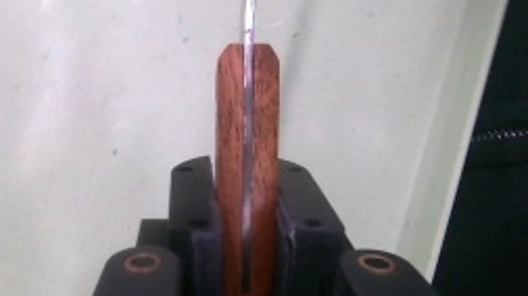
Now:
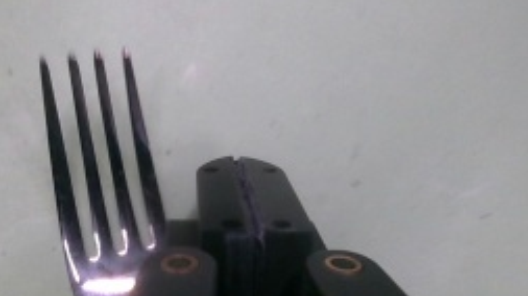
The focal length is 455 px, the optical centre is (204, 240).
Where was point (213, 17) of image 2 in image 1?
out of view
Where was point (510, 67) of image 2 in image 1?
out of view
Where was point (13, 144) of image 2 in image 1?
out of view
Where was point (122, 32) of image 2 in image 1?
out of view
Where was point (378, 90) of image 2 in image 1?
out of view
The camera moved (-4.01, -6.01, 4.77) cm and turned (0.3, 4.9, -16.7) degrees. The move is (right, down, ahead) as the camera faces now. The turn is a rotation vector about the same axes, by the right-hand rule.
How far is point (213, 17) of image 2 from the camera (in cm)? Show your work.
Match in image 1: out of view, so can't triangulate
Depth ≈ 11.5 cm
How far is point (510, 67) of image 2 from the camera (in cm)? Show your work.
Match in image 1: out of view, so can't triangulate
Depth ≈ 13.7 cm
